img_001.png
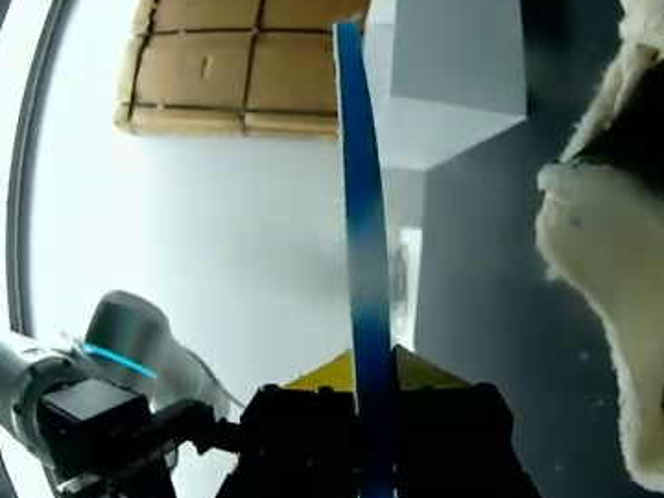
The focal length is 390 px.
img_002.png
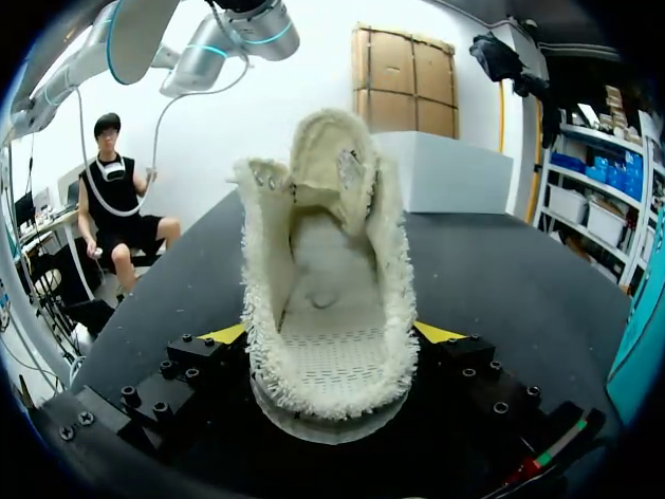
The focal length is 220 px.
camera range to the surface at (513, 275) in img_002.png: 0.6 feet
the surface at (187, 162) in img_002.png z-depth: 4.3 feet
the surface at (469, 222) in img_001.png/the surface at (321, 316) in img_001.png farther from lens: The surface at (321, 316) in img_001.png
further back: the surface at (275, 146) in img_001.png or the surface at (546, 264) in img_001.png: The surface at (275, 146) in img_001.png
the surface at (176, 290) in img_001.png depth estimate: 5.2 feet
